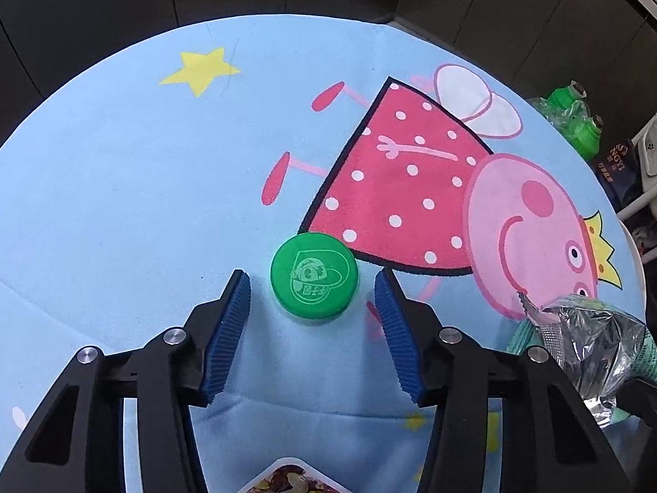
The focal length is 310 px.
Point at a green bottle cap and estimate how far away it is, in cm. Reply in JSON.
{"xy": [313, 277], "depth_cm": 12.5}
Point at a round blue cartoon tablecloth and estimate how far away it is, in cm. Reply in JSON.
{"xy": [121, 188], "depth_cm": 14.4}
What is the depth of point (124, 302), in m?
0.119
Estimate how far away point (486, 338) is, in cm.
12.3
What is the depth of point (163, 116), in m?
0.167
